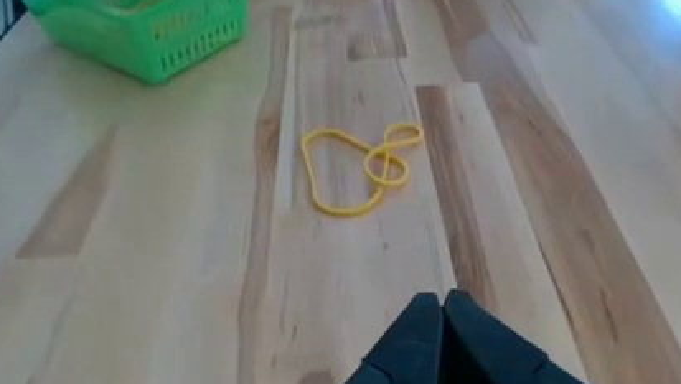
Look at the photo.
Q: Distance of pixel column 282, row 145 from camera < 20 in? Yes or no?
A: Yes.
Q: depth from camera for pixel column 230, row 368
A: 22.0 cm or so.
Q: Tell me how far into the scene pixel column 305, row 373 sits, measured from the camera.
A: 21.4 cm, roughly.
